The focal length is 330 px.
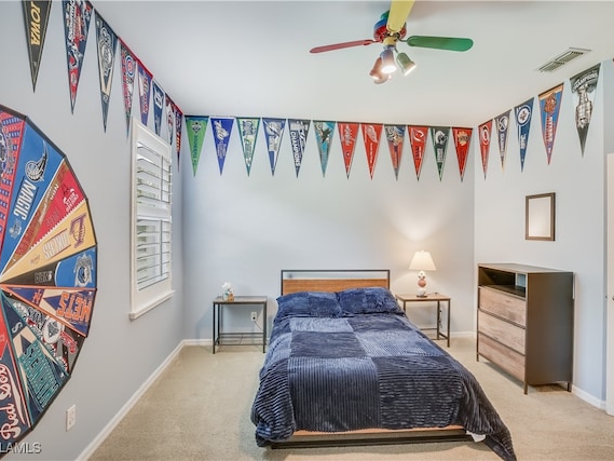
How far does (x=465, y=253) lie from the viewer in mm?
4343

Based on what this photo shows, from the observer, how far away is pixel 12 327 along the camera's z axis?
146 cm

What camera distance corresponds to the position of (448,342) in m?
3.99

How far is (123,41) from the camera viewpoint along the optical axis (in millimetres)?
2449

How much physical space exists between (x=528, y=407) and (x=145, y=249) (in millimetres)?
3573

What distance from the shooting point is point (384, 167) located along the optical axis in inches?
166

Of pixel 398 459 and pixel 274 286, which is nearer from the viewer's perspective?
pixel 398 459

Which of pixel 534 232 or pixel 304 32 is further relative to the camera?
pixel 534 232

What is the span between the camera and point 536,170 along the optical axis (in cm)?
334

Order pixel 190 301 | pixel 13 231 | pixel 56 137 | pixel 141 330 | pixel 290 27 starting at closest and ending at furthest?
pixel 13 231 < pixel 56 137 < pixel 290 27 < pixel 141 330 < pixel 190 301

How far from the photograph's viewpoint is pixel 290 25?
7.14 feet

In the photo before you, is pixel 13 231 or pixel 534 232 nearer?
pixel 13 231

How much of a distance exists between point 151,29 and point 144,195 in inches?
50.8

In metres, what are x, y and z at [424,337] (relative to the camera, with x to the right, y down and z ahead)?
(1.01, 0.92, 2.79)

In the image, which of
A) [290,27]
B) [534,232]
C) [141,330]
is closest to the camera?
[290,27]

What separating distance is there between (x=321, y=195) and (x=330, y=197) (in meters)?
0.13

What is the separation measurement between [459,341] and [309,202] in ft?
8.59

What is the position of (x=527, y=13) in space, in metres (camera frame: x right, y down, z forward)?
(1.38, -1.36, 2.03)

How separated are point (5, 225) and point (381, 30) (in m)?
2.26

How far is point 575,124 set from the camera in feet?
9.44

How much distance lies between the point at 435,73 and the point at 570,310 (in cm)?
240

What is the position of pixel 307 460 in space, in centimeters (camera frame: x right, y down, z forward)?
(0, 143, 202)

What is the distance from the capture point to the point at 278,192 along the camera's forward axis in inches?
162
